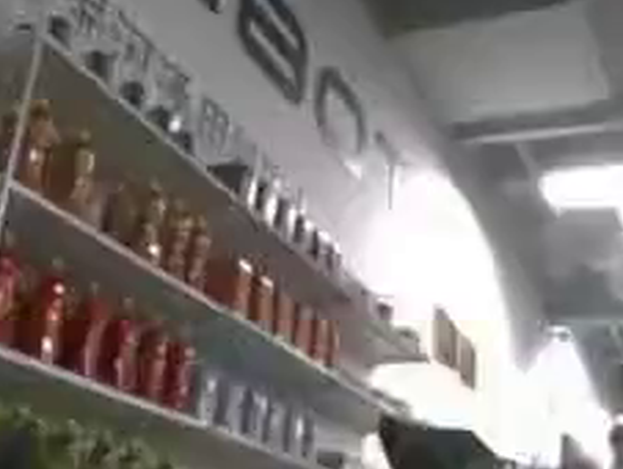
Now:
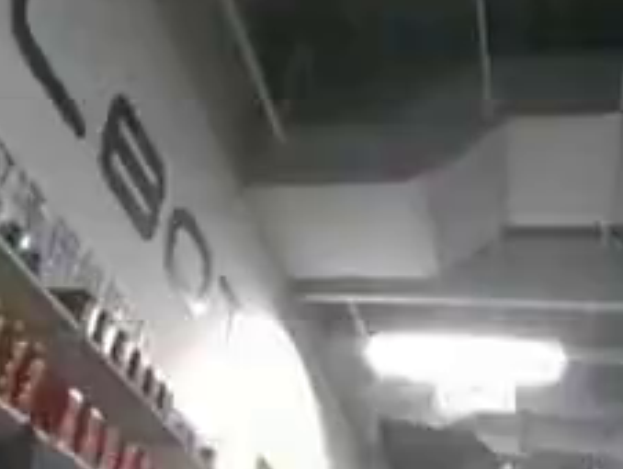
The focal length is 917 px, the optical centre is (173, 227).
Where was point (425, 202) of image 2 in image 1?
[589, 24]
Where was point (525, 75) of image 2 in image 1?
out of view
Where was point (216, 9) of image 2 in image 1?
out of view
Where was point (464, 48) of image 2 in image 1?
out of view
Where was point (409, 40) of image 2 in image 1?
out of view
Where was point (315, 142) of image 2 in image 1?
out of view
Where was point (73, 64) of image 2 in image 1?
out of view
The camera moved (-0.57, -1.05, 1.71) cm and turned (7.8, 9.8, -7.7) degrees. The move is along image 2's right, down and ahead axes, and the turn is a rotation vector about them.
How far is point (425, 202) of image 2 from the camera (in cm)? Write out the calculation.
Match in image 1: (589, 24)
Lens distortion: small
Corrected for the turn = (589, 24) rotated by (-7.8, -9.8, 7.7) degrees = (420, 203)
Shift in x = 420 - 425 = -5 px, too small to triangulate
Estimated depth ≈ 508.4 cm
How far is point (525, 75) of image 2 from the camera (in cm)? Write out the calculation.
Match in image 1: out of view, so can't triangulate
Estimated depth ≈ 513.0 cm
